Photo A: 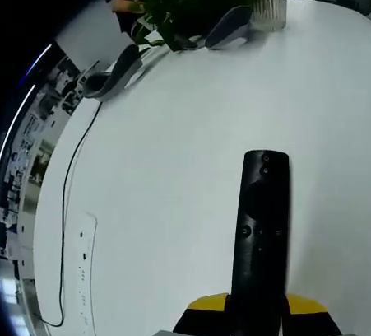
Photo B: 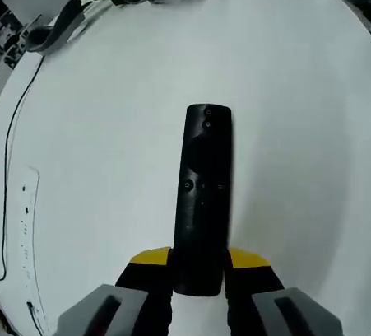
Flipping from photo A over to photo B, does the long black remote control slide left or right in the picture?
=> Left
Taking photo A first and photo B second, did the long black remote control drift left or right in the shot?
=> Left
